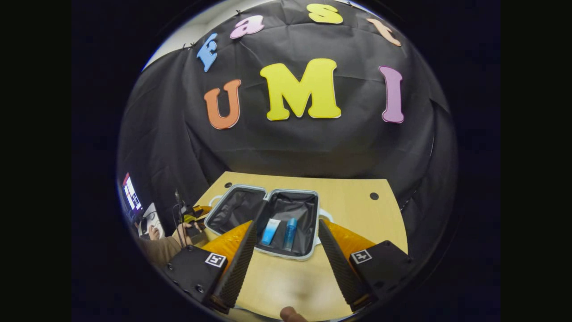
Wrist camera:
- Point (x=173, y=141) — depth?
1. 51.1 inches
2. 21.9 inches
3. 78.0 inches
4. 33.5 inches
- 4.
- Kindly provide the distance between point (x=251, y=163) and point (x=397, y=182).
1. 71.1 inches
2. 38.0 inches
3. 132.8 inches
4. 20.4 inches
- 2.
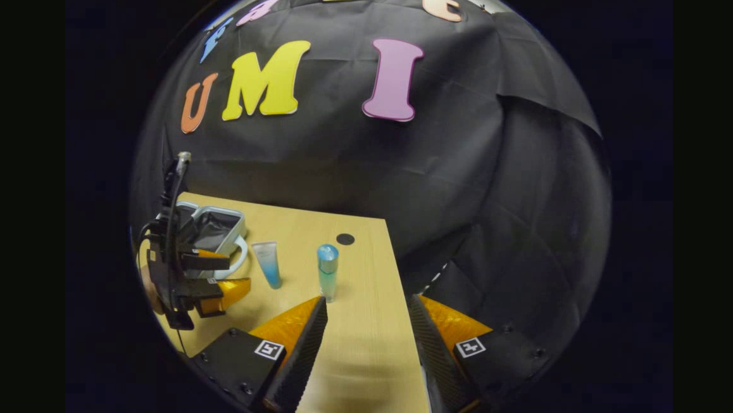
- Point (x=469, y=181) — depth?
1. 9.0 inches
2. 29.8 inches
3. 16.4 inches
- 2.
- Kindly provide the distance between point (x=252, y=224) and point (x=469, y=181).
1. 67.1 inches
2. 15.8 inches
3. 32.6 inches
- 3.
